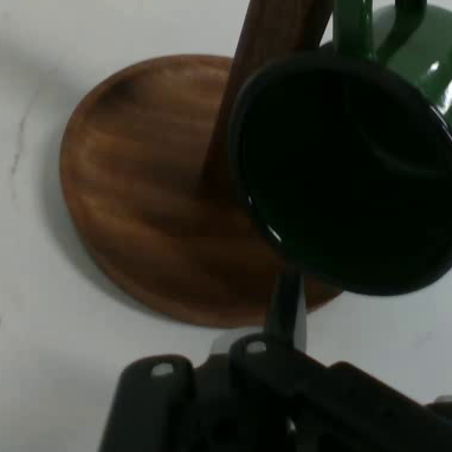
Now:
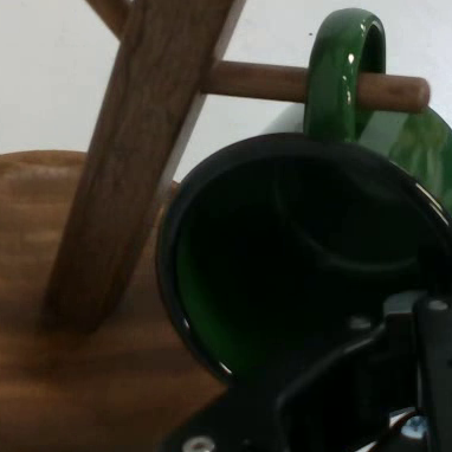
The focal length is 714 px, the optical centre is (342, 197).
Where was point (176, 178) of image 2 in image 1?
hidden
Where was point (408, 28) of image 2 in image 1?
out of view
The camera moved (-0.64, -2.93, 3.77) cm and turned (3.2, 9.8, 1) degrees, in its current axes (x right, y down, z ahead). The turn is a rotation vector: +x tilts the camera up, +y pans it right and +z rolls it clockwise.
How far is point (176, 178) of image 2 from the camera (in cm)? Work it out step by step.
In image 1: hidden, so can't triangulate
Estimated depth ≈ 34.6 cm
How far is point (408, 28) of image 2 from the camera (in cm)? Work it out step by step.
In image 1: out of view, so can't triangulate
Estimated depth ≈ 56.3 cm
